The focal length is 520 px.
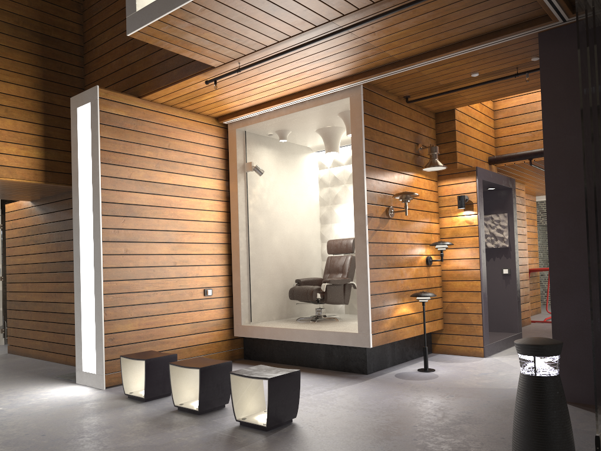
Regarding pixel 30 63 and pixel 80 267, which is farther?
pixel 30 63

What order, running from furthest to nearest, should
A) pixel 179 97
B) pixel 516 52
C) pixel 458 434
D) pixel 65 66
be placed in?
pixel 65 66, pixel 179 97, pixel 516 52, pixel 458 434

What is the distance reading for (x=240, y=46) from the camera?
4556mm

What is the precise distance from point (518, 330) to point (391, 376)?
2.79m

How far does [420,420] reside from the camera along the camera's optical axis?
3819 millimetres

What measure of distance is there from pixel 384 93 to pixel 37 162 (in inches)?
158

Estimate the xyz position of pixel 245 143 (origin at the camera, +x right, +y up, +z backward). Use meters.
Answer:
(-0.71, 1.04, -6.71)

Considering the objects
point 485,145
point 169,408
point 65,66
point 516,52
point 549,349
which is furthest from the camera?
point 485,145

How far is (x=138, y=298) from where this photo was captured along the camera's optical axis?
5559 mm

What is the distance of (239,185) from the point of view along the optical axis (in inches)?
260

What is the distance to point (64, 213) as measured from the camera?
681 centimetres

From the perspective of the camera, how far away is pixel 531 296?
35.3ft

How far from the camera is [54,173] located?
20.3 ft

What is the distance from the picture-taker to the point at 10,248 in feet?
25.8

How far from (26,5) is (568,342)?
21.8ft

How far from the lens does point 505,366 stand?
5646 millimetres

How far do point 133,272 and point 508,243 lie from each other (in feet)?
16.5

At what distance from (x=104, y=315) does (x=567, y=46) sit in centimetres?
486

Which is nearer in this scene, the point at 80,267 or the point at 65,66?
the point at 80,267

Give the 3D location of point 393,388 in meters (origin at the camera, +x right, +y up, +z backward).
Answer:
(0.87, -1.53, -4.84)

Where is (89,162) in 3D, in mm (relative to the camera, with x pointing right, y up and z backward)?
(-2186, 656, -5465)

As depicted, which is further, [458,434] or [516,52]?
[516,52]

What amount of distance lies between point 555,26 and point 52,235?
6254 mm
